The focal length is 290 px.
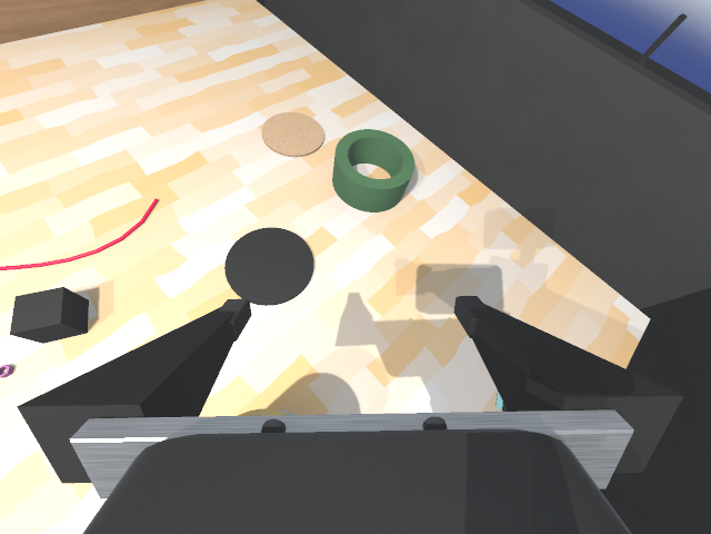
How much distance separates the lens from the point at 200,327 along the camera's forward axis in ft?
0.343

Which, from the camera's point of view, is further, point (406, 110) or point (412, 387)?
point (406, 110)

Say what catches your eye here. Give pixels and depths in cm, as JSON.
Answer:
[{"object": "block", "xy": [49, 315], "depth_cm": 26.0}, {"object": "nut", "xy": [8, 372], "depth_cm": 26.2}, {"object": "coaster", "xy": [269, 266], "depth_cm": 34.6}]

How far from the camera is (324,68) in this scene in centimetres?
54.2

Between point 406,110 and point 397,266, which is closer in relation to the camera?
point 397,266

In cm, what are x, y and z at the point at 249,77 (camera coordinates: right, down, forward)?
(-18.1, -32.4, 49.9)

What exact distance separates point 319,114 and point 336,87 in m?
0.081

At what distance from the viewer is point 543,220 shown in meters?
0.488

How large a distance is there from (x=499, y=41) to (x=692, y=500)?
1819mm

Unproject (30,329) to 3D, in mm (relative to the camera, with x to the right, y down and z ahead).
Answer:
(-281, 54, 253)

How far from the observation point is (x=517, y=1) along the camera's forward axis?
0.356m

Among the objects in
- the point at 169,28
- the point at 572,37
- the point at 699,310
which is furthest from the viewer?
the point at 699,310

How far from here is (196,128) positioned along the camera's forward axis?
43.0cm

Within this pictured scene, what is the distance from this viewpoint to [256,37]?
0.554 metres

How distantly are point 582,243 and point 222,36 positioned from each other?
723 millimetres

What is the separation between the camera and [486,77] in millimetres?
428

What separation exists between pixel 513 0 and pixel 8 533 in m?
0.711

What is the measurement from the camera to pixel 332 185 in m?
0.421
